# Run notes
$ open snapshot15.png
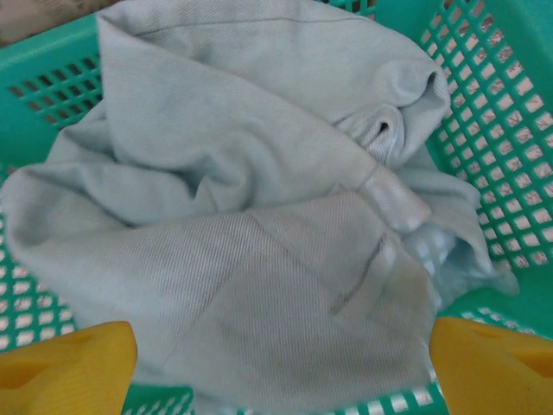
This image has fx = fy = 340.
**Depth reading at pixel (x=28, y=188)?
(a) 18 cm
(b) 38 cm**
(a) 18 cm

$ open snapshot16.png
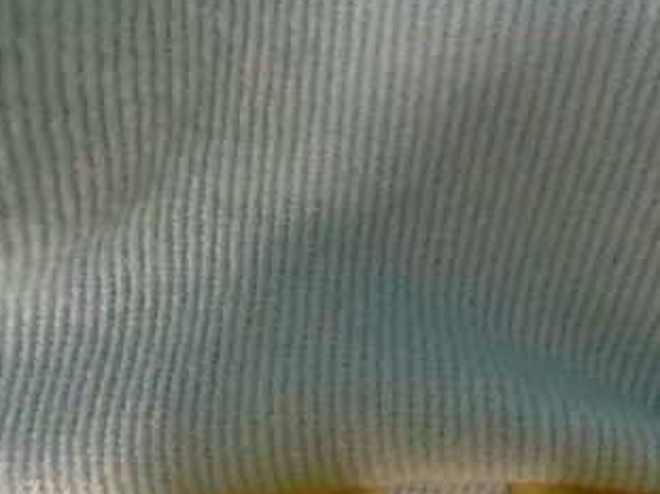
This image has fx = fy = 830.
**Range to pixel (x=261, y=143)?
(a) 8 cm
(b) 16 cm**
(a) 8 cm

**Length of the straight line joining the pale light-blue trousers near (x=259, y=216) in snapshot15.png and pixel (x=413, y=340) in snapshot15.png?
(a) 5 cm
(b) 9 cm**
(b) 9 cm

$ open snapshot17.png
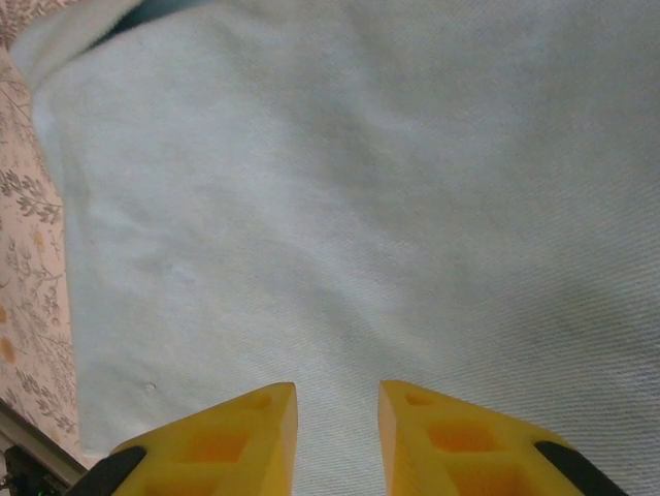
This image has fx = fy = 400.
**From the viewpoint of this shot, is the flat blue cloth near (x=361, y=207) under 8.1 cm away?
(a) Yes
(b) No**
(b) No

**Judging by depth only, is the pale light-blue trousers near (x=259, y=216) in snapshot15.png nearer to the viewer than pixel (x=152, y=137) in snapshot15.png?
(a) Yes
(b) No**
(a) Yes

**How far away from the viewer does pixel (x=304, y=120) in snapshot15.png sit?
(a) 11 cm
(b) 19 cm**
(b) 19 cm

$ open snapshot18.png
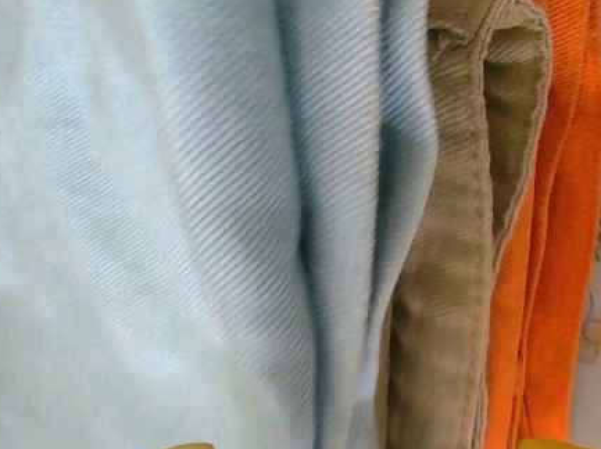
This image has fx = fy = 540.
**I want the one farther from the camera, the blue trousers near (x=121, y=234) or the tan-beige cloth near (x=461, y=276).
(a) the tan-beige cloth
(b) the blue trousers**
(b) the blue trousers

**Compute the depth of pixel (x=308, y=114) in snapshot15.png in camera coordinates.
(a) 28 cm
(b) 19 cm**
(b) 19 cm

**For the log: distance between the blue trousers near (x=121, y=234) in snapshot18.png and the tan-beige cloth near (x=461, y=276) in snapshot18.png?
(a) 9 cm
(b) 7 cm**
(a) 9 cm

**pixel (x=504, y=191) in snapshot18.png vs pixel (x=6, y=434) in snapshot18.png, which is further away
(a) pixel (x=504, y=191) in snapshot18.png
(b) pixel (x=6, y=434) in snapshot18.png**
(b) pixel (x=6, y=434) in snapshot18.png

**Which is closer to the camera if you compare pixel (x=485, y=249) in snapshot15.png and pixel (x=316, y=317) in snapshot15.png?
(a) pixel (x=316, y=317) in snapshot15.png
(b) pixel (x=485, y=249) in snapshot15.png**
(a) pixel (x=316, y=317) in snapshot15.png

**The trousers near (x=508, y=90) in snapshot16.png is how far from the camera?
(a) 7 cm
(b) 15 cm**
(a) 7 cm

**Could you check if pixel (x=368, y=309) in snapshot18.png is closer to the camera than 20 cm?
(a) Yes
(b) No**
(a) Yes

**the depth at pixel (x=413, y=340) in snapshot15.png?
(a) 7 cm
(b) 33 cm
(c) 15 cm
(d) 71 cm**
(c) 15 cm

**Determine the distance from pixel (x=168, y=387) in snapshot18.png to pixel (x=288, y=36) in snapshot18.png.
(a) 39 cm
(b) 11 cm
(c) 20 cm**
(b) 11 cm

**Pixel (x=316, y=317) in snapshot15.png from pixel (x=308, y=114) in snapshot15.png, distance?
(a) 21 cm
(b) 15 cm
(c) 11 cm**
(c) 11 cm

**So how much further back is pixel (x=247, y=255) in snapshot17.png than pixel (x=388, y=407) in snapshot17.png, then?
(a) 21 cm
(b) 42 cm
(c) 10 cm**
(c) 10 cm

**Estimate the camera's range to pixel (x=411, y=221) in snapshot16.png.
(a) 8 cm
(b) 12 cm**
(a) 8 cm

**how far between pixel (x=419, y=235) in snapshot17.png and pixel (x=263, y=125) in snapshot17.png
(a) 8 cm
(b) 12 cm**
(a) 8 cm

